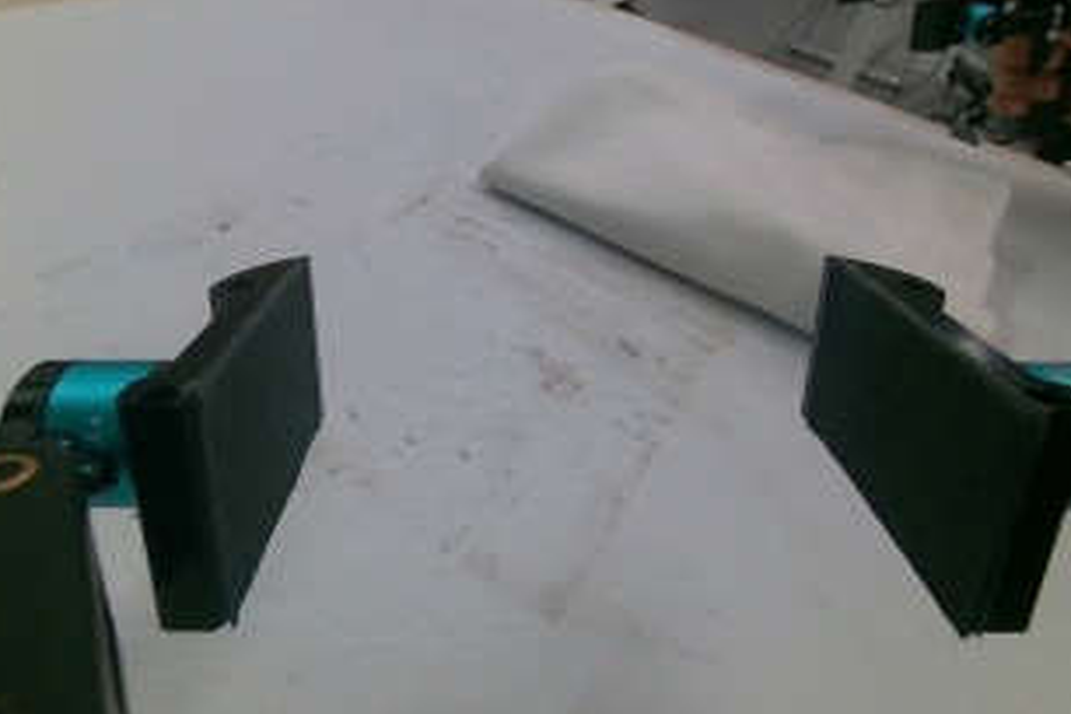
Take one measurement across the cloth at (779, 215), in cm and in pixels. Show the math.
Real span ≈ 20.7 cm
Endpoints: (522, 133), (988, 282)
Span in pixels = sqrt((988 - 522)^2 + (282 - 133)^2) = 489 px
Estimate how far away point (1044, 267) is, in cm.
36.3
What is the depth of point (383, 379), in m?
0.21
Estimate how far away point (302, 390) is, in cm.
10.4
